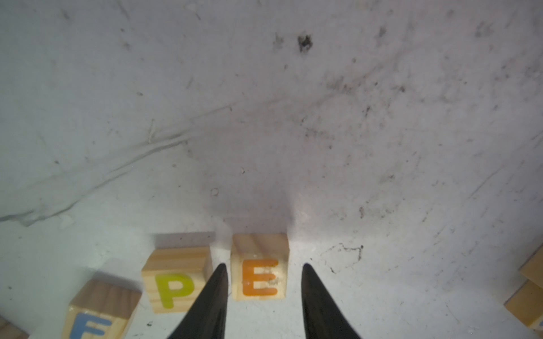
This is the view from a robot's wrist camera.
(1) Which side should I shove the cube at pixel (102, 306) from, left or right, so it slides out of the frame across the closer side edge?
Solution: right
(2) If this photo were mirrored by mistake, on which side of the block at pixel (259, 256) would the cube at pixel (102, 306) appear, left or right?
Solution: right
